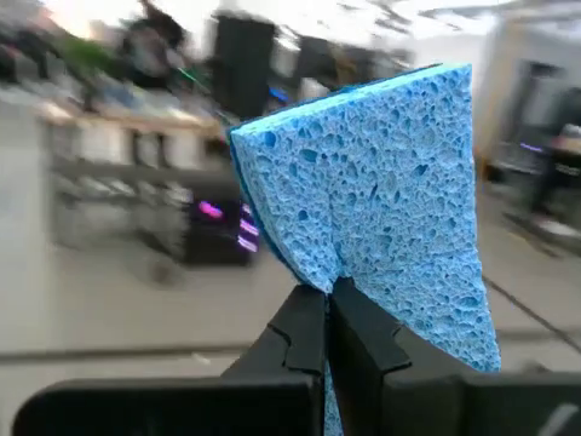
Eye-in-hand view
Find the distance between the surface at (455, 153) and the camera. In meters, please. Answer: about 0.106 meters
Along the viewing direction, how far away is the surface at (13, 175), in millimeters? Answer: about 3350 millimeters
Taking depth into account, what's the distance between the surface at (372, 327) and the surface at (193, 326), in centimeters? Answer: about 206.7 centimeters
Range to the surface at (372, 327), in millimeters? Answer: about 74 millimeters
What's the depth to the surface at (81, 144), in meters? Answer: about 2.561 meters
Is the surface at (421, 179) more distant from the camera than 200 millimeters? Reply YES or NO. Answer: NO
